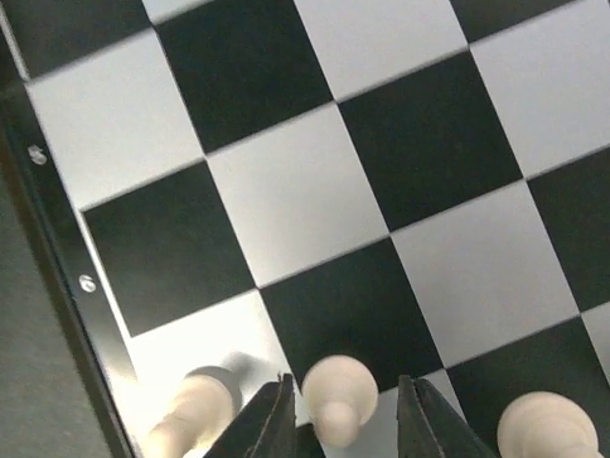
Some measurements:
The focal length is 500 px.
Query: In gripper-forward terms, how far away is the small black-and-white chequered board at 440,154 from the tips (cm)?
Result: Approx. 3.4 centimeters.
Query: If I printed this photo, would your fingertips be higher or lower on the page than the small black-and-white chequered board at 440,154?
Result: Lower.
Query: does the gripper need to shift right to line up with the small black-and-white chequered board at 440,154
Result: yep
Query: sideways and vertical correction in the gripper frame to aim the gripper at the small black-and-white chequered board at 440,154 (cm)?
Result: Right 2.0 centimeters, then up 4.0 centimeters.
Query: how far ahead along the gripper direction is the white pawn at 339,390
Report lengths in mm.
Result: Roughly 5 millimeters.
